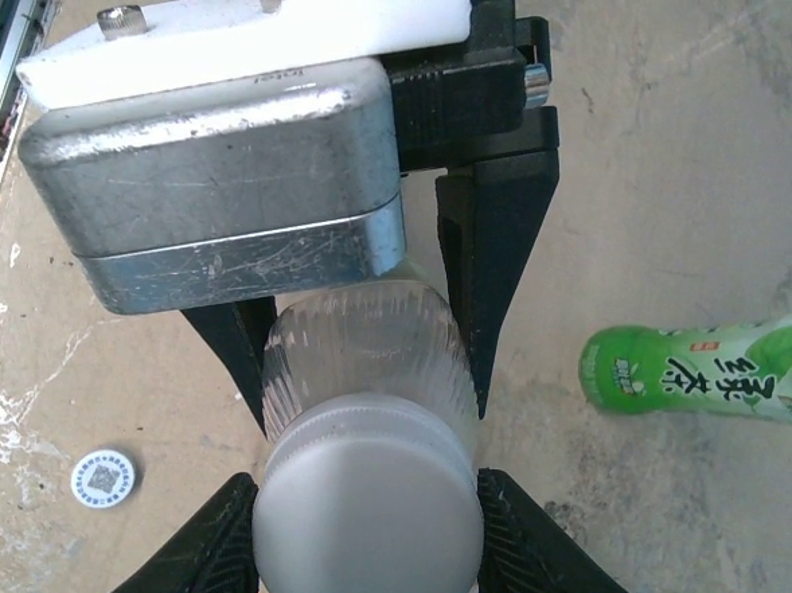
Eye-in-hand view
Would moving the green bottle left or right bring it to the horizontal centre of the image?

left

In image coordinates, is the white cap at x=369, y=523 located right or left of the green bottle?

left

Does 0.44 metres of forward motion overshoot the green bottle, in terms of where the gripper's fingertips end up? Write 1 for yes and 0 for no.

1

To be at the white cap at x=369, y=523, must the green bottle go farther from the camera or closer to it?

closer

